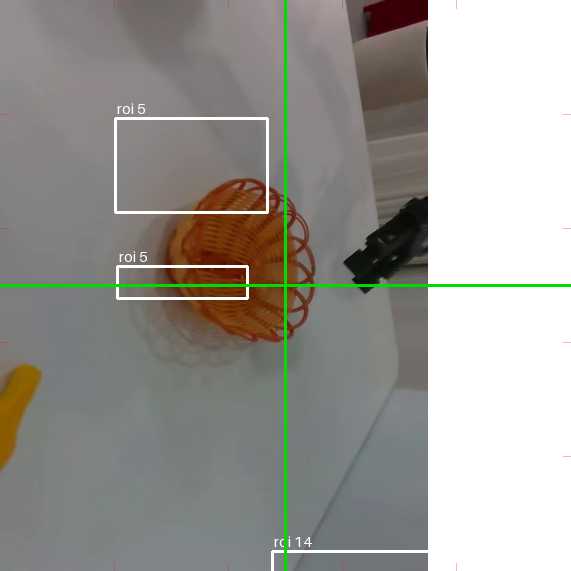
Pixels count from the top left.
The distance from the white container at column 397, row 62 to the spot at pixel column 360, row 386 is 0.962 m.
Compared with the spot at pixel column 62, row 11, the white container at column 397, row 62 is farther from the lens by 1.018 m.
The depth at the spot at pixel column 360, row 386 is 0.726 m.
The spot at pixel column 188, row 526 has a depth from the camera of 0.410 m.
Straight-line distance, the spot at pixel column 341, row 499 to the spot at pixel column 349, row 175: 0.405 m.
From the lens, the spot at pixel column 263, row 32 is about 0.532 m away.
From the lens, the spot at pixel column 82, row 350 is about 0.330 m away.
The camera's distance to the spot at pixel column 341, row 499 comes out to 0.635 m.
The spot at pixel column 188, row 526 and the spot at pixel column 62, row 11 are 0.362 m apart.
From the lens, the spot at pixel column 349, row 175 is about 0.717 m away.
